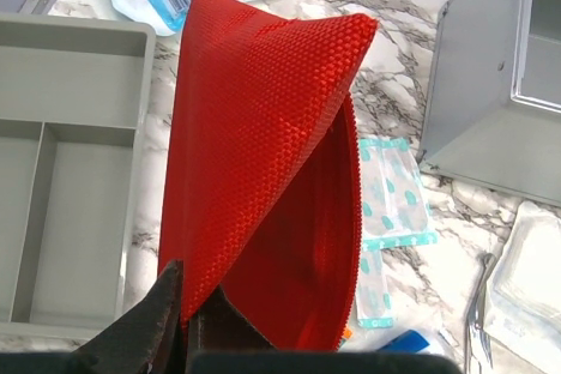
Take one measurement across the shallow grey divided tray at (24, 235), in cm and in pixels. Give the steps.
True span: about 23.7 cm
Edge pixels: (7, 333), (46, 16)
Span in pixels = sqrt((46 - 7)^2 + (333 - 16)^2) = 319 px
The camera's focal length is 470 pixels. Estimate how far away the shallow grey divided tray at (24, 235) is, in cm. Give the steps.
Distance from the camera = focal length * true span / span in pixels = 470 * 23.7 / 319 = 34.9 cm
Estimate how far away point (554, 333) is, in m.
0.344
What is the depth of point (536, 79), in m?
0.398
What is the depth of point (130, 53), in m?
0.382
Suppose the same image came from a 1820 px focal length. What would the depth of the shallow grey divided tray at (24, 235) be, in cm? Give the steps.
Distance from the camera = focal length * true span / span in pixels = 1820 * 23.7 / 319 = 135.2 cm
